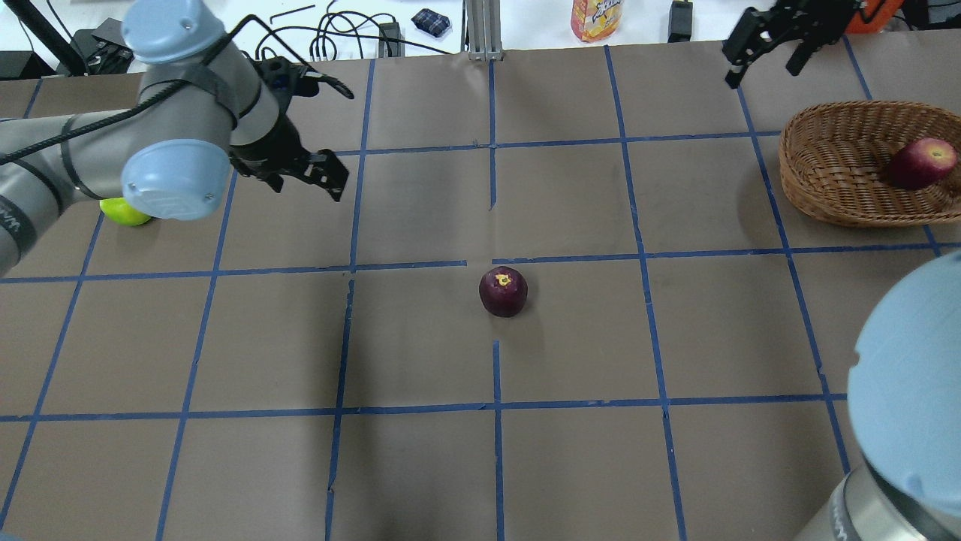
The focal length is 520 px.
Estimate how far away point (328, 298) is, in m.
0.873
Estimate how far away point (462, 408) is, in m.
0.786
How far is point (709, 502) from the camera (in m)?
0.718
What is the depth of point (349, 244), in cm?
91.1
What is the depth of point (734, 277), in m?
0.851
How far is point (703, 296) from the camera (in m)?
0.838
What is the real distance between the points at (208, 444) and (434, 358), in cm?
35.8
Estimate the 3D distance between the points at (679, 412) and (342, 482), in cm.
49.7
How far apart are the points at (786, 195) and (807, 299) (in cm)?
18.4
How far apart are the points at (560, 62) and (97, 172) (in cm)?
84.7
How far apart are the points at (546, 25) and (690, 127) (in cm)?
44.8
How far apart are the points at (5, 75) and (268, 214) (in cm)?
77.1
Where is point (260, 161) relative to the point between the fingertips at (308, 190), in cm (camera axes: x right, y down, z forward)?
-0.7, -1.2, -14.3
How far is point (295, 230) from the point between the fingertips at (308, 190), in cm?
21.0
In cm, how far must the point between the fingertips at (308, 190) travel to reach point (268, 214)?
24.1
